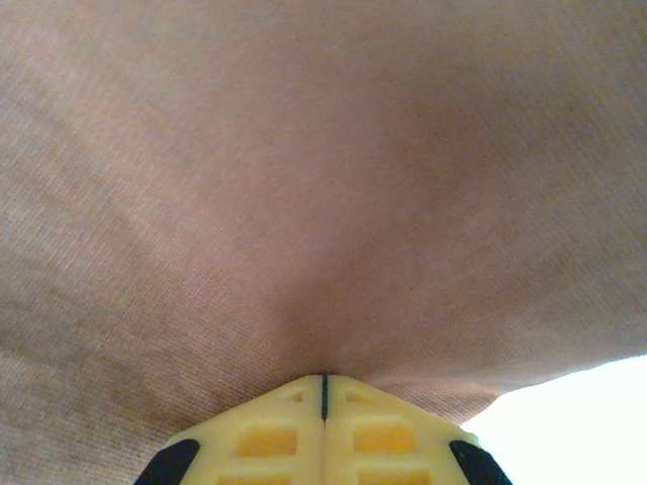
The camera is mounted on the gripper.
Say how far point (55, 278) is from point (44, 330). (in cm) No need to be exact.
About 1 centimetre, straight-line.
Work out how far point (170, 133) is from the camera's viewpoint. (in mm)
Point (170, 133) sits about 71 millimetres away.
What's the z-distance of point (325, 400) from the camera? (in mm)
The camera is 73 millimetres from point (325, 400).
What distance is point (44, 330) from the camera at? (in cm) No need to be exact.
8 centimetres.
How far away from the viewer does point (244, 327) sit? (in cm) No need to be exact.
About 8 centimetres from the camera.
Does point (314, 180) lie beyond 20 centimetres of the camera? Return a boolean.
False
